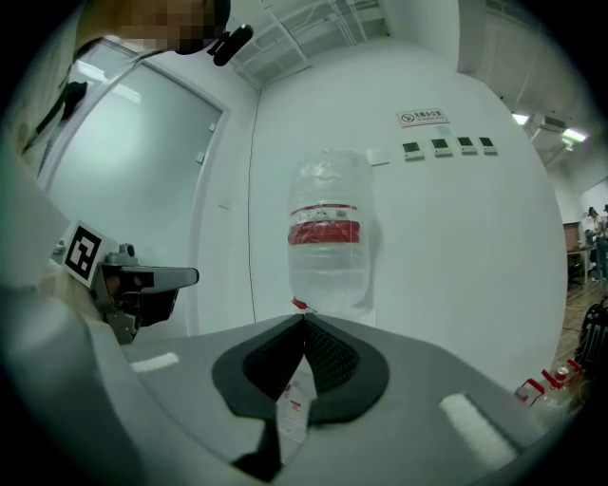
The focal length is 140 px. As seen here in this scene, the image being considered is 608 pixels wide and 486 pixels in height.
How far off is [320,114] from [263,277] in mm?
1068

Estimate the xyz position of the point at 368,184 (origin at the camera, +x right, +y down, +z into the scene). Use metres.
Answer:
(0.195, -0.171, 0.395)

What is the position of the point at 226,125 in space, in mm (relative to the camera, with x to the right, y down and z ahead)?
(-677, -1021, 970)

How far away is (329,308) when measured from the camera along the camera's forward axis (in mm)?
343

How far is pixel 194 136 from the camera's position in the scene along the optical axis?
0.782 m

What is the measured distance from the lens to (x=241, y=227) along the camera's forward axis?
89.7 cm

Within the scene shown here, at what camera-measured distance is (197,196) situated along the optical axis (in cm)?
80.0

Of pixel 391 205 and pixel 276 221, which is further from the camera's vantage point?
pixel 276 221

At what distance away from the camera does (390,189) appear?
0.510 metres

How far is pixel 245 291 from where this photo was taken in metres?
0.794

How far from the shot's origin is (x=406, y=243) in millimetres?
460

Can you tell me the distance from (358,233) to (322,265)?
0.420 feet

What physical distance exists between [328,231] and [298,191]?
0.156m

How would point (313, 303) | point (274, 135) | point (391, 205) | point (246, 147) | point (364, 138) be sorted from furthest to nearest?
point (246, 147) → point (274, 135) → point (364, 138) → point (391, 205) → point (313, 303)

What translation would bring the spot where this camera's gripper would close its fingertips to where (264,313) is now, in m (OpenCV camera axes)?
(-0.200, 0.334, 0.597)

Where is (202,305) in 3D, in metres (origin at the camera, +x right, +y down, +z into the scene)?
(-0.626, 0.399, 0.743)

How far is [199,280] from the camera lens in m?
0.762

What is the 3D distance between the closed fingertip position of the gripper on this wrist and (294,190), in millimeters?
392

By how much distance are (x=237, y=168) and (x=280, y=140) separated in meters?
0.447

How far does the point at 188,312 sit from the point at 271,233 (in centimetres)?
69.9

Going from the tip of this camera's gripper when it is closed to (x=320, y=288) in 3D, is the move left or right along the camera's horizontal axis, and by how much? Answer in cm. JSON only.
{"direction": "right", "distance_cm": 5.0}

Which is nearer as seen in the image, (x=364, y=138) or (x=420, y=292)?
(x=420, y=292)

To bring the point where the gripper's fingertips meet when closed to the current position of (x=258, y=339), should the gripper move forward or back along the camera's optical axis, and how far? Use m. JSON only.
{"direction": "back", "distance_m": 0.040}

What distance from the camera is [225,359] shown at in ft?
0.149

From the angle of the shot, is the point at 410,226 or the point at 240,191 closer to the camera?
the point at 410,226

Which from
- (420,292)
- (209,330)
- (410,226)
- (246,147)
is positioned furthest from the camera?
(246,147)

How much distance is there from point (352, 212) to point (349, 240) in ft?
0.257
